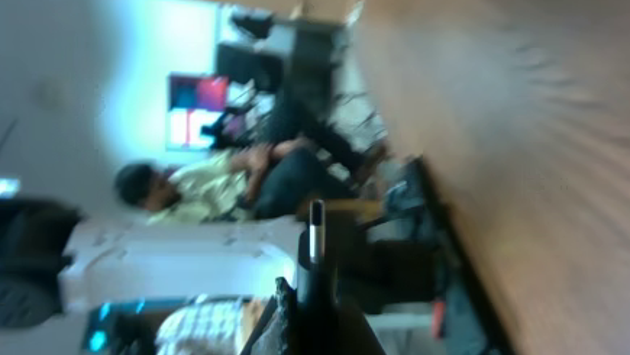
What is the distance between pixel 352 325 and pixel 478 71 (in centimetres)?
42.8

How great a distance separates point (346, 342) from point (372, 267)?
0.36 m

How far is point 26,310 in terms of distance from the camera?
1.205 feet

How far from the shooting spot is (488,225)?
43.0 cm

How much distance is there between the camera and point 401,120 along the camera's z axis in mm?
628

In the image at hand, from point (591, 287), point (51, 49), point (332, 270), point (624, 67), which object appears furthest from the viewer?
point (51, 49)

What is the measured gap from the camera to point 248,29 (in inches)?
136.31

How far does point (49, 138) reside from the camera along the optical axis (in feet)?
11.86

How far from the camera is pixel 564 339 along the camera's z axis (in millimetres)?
339

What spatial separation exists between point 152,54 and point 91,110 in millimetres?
643

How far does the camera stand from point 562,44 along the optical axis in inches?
13.57

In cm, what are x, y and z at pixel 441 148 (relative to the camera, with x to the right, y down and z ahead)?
(14.1, -3.3, 52.2)

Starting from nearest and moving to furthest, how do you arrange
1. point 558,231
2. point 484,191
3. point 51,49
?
point 558,231
point 484,191
point 51,49

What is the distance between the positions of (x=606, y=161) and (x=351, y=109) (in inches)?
112.72

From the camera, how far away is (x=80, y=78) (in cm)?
351.5

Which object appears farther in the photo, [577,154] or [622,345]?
[577,154]

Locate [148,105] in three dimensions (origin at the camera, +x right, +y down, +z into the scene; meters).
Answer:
(-1.294, -0.567, 3.656)

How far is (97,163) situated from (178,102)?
37.02 inches

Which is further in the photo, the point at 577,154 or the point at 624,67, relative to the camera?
the point at 577,154

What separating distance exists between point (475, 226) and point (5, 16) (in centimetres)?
380.9

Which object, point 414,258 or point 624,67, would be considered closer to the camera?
point 624,67

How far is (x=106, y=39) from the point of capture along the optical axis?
3.44 metres

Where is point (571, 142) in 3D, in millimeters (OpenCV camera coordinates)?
(187, -25, 335)
